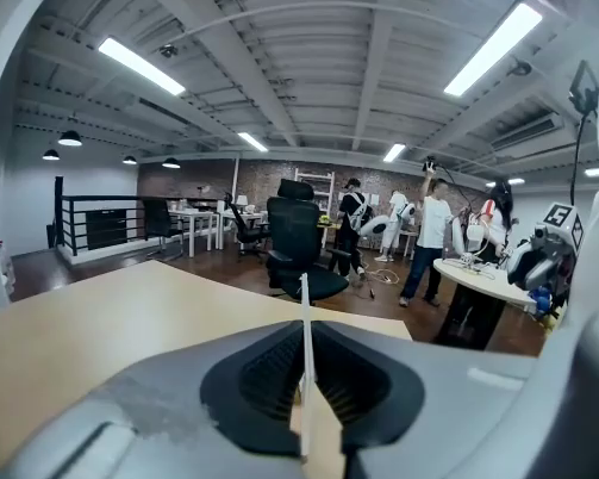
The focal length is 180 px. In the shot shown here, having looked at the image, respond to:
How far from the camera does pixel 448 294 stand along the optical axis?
7.525 ft

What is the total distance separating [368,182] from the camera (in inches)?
173.14

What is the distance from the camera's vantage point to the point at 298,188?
1.49m

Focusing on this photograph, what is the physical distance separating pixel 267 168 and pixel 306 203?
12.238 feet

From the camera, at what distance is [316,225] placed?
1541 mm

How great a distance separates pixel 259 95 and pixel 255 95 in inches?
2.12

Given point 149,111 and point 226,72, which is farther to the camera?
point 149,111

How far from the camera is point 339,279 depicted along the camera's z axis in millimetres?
1342

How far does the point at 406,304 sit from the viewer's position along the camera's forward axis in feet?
6.45

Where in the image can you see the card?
[309,352]

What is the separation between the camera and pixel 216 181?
4810mm

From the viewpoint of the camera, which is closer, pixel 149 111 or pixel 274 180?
pixel 149 111

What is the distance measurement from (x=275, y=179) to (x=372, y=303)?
3911 mm

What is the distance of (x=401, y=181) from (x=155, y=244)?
589.0cm

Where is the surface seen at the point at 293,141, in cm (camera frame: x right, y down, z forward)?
(-14.9, -241.3, 404.3)

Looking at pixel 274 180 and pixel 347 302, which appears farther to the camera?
pixel 274 180

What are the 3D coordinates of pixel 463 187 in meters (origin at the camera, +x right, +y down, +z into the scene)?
(4.660, -1.413, 3.906)

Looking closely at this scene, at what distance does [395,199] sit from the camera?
358.0cm
